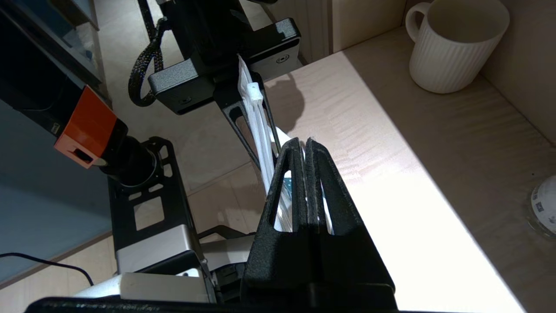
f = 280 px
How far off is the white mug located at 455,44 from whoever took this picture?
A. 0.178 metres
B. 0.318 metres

B

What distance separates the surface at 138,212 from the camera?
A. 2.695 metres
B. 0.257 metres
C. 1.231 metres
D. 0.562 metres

D

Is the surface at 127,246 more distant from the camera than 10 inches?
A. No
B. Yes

B

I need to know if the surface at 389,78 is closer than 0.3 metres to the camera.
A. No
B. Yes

A

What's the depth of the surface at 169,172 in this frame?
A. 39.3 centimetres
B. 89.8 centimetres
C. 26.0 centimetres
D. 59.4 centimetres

D

